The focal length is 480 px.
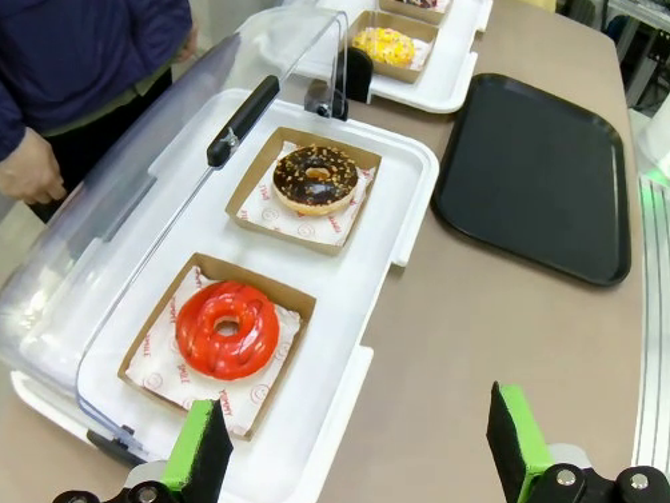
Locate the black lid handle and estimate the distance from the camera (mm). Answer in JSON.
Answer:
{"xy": [243, 122], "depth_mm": 313}

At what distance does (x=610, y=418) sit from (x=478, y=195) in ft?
0.990

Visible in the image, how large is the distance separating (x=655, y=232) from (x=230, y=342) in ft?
2.481

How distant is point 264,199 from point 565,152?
1.426 feet

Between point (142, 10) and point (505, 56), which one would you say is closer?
point (142, 10)

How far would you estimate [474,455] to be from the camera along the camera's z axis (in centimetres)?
39.7

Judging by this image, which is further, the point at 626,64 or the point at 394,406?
the point at 626,64

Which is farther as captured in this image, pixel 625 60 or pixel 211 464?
pixel 625 60

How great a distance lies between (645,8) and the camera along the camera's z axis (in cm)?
123.6

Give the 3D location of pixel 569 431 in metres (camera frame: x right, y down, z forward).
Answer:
(0.231, 0.175, 0.414)

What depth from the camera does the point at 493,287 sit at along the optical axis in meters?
0.500

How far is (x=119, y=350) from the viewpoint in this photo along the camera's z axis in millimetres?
419

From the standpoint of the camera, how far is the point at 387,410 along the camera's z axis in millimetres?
417

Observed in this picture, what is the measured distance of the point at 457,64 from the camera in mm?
726

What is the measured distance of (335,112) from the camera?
0.573 m

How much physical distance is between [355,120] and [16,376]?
1.576 feet

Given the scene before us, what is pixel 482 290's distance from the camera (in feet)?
1.627

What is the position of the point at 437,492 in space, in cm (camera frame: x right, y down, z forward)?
(8.9, 20.8, 37.6)
